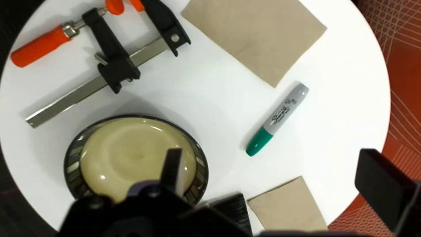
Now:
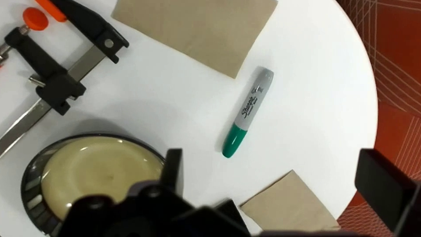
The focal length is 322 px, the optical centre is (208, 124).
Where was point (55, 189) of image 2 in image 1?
[91, 159]
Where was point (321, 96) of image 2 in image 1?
[341, 116]
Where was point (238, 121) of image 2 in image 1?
[267, 125]
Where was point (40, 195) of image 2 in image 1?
[78, 163]
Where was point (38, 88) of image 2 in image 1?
[100, 65]
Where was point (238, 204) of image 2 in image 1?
[247, 199]
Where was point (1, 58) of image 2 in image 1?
[74, 32]
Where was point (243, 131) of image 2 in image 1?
[270, 135]
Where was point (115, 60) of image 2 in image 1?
[175, 53]
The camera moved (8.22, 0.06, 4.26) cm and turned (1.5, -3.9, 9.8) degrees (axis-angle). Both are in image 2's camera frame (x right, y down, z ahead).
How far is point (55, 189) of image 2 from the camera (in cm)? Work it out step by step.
Match in image 1: (91, 159)
Lens distortion: small
Without the rotation = (91, 159) rotated by (-1.5, 3.9, -9.8) degrees = (123, 184)
Disparity in x = 123 - 55 = 68 px
Pixels from centre = 123 - 208 = -85 px
Depth = (focal length * move right - pixels from centre * move ahead) / disparity = (322 * 8.22 - (-85) * 4.26) / 68 = (2646.84 - (-362.1)) / 68 = 3008.94 / 68 = 44.2 cm
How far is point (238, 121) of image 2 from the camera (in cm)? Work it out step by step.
Match in image 1: (267, 125)
Lens distortion: small
Without the rotation = (267, 125) rotated by (-1.5, 3.9, -9.8) degrees = (290, 121)
Disparity in x = 290 - 238 = 52 px
Pixels from centre = 290 - 208 = 82 px
Depth = (focal length * move right - pixels from centre * move ahead) / disparity = (322 * 8.22 - 82 * 4.26) / 52 = (2646.84 - 349.32) / 52 = 2297.52 / 52 = 44.2 cm
